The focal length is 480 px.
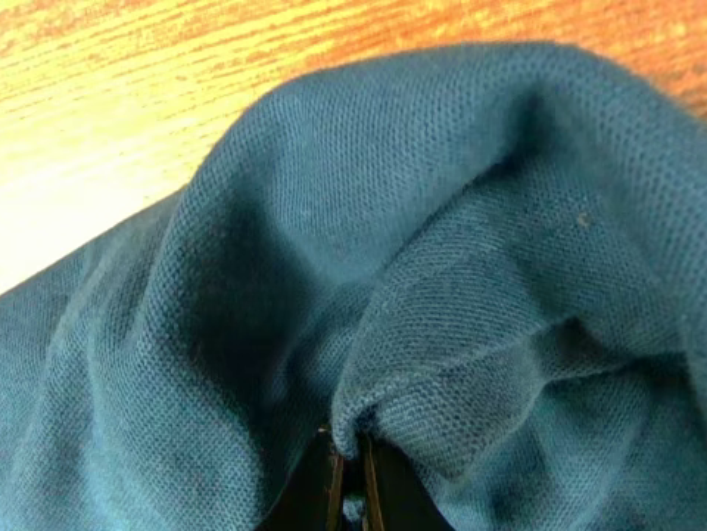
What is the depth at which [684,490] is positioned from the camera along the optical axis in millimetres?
95

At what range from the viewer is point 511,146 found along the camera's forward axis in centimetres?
9.0

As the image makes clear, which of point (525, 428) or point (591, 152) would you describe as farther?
point (525, 428)

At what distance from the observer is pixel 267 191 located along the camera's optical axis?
9.3 cm

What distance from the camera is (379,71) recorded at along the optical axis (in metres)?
0.083

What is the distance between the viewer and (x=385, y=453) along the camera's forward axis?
0.075 m

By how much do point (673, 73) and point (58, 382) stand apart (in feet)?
0.517

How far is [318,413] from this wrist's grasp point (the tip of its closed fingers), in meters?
0.015

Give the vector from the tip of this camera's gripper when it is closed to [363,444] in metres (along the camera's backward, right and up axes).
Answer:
(0.013, 0.000, 0.004)

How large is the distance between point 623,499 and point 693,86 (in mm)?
90

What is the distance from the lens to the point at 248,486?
0.310 feet

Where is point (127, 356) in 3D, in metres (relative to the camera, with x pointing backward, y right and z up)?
(-0.094, -0.044, -0.018)

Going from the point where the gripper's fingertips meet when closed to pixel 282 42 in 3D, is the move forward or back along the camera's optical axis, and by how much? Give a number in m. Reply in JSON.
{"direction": "forward", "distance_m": 0.030}

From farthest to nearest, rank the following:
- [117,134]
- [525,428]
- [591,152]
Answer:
[117,134], [525,428], [591,152]

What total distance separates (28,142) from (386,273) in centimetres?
12.5

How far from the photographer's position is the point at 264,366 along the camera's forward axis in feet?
0.340

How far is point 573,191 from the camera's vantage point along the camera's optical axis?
8.9cm

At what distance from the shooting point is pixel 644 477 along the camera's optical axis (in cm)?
9.8

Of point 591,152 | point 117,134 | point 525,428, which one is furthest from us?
point 117,134

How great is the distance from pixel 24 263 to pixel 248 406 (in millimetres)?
102

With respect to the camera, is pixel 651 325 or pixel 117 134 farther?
pixel 117 134

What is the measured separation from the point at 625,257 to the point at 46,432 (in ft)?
0.449

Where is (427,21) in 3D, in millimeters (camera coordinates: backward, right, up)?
(-115, 18, 59)

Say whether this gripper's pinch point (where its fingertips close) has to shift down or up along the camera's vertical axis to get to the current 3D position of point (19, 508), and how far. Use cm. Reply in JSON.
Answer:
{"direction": "down", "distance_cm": 2.8}

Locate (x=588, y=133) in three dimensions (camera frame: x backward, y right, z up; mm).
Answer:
(-77, 39, 22)

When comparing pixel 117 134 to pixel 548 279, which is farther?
pixel 117 134

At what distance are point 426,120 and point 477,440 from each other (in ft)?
0.193
